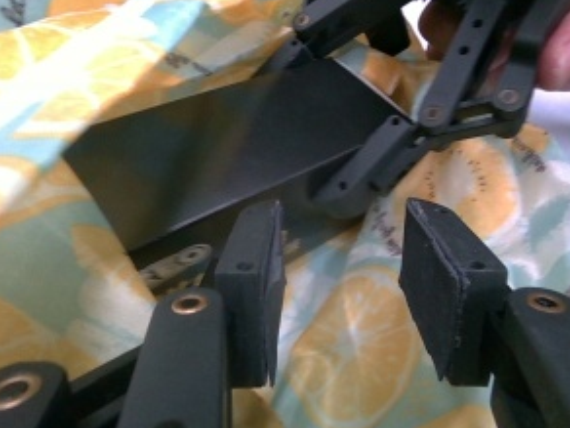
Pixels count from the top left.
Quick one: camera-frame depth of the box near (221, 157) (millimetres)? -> Approx. 130 mm.
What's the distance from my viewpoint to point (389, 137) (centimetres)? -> Approx. 14.1 cm.
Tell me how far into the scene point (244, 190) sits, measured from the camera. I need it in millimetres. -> Approx. 114 mm.
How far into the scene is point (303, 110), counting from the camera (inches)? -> Approx. 6.0 in.
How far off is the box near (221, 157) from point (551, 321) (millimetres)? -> Approx. 97 mm.
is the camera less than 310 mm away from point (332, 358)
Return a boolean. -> True
